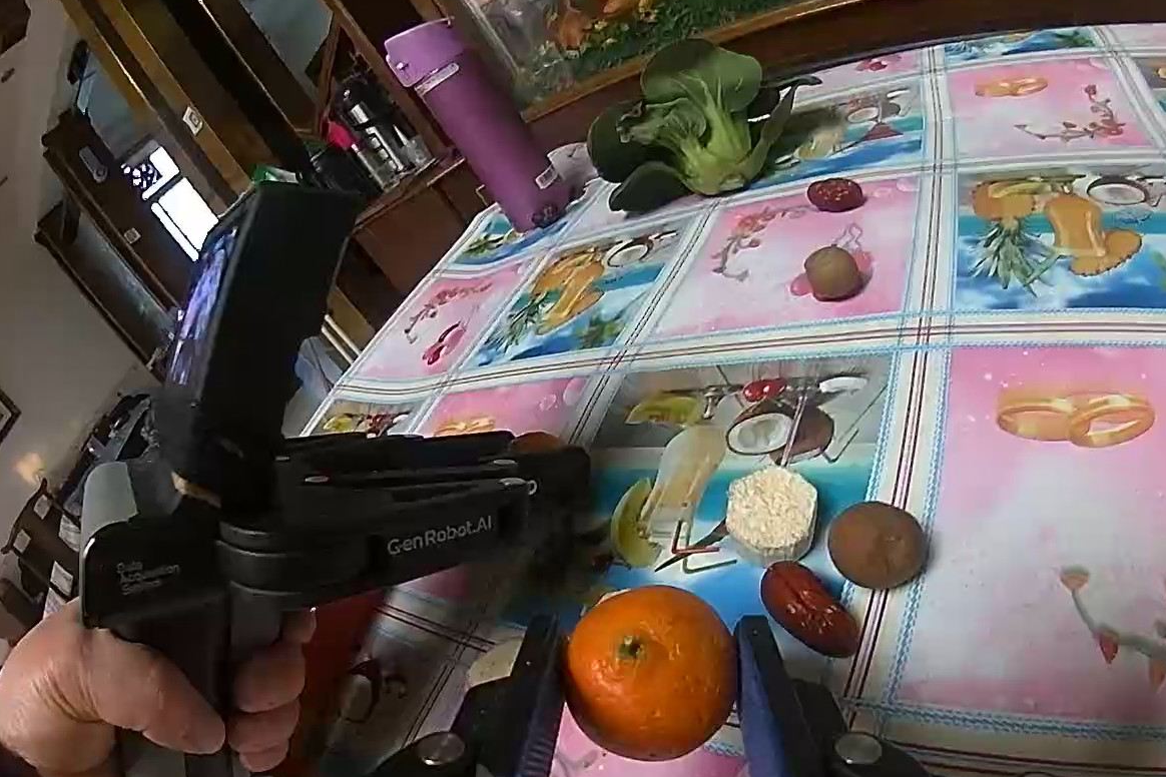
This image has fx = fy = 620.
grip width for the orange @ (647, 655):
3.1 centimeters
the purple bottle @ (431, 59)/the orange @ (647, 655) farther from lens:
the purple bottle
